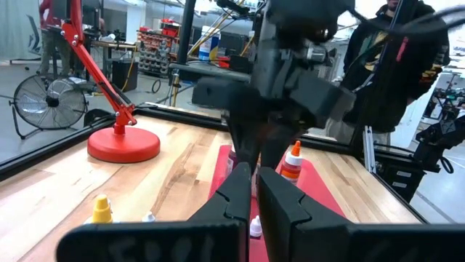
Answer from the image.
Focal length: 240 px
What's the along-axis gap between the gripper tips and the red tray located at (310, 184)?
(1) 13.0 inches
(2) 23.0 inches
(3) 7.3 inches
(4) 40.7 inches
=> 1
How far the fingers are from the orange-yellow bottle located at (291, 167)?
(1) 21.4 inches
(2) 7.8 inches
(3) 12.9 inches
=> 3
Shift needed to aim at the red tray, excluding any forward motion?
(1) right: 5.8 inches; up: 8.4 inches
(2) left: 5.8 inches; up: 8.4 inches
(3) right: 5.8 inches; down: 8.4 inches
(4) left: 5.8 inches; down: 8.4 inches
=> 3
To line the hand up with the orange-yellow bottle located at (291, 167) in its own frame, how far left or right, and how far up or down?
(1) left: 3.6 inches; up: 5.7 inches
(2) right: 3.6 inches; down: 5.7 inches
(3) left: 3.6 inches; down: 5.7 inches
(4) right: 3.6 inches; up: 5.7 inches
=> 2
